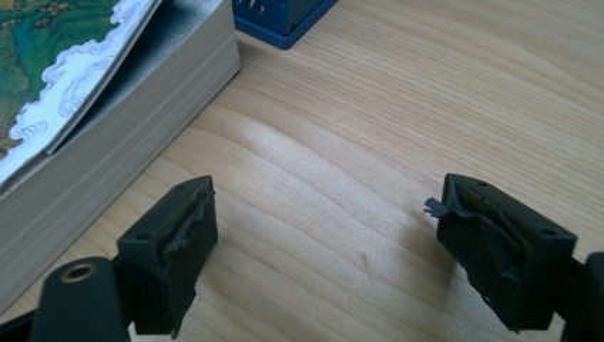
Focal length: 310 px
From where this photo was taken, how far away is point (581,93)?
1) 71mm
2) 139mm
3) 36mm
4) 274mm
2)
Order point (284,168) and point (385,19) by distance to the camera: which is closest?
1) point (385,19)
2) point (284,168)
2)
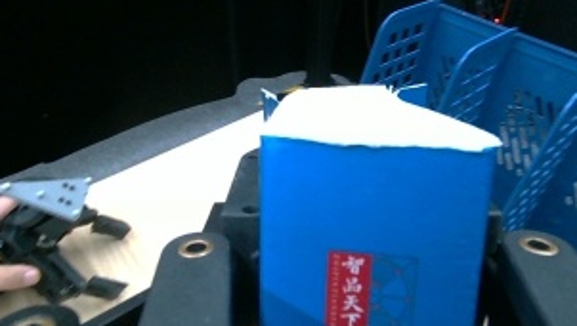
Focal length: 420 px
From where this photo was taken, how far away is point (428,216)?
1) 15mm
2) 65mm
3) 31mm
2)
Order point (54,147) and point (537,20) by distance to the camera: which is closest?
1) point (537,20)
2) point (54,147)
2)
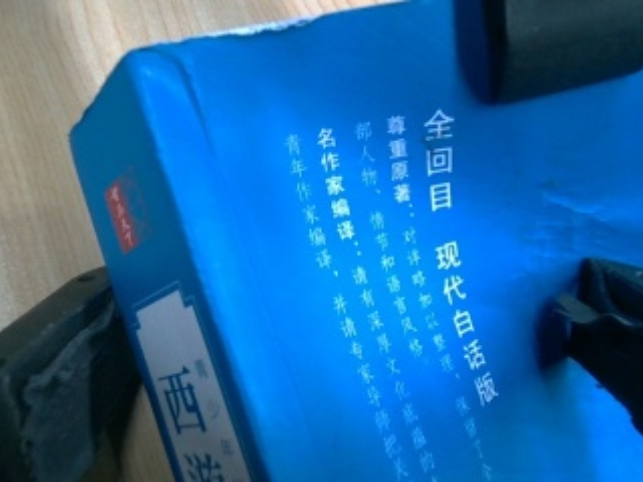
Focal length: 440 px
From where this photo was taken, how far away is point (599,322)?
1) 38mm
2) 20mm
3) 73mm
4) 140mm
3)
